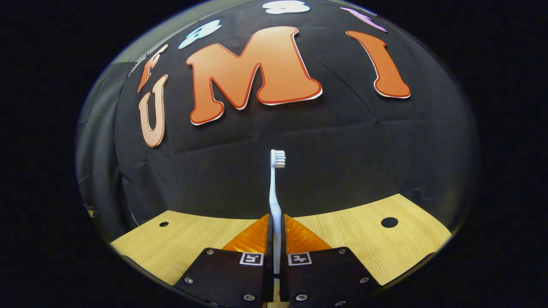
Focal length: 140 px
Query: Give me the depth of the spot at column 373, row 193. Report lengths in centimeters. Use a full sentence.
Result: Looking through the camera, the spot at column 373, row 193 is about 32.2 centimeters away.
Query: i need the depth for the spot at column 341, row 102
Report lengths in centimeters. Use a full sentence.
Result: The range from the camera to the spot at column 341, row 102 is 26.2 centimeters.
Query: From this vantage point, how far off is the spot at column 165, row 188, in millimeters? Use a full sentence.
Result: Relative to the camera, the spot at column 165, row 188 sits at a depth of 431 millimeters.
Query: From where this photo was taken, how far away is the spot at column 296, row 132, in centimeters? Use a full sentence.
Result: Seen from the camera, the spot at column 296, row 132 lies at a depth of 29.9 centimeters.
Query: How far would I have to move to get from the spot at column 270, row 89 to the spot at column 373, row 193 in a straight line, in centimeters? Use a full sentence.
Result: The distance separating the spot at column 270, row 89 and the spot at column 373, row 193 is roughly 42.6 centimeters.
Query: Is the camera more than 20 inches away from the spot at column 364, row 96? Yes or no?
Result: no
